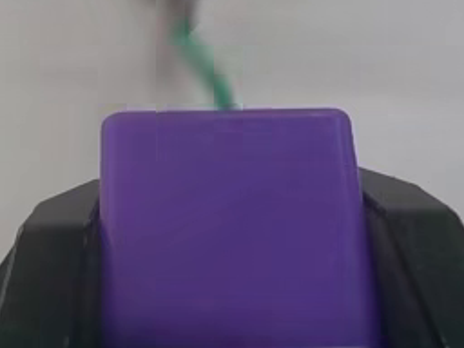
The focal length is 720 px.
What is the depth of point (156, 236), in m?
0.075
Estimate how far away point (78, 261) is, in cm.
7.0
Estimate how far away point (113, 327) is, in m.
0.071
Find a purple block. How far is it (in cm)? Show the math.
Location: (238, 276)
Opposite edges: (104, 269), (368, 260)
Span in pixels = sqrt((368 - 104)^2 + (269 - 260)^2) = 264 px
True span: about 2.7 cm
Distance = focal length * true span / span in pixels = 720 * 2.7 / 264 = 7.4 cm
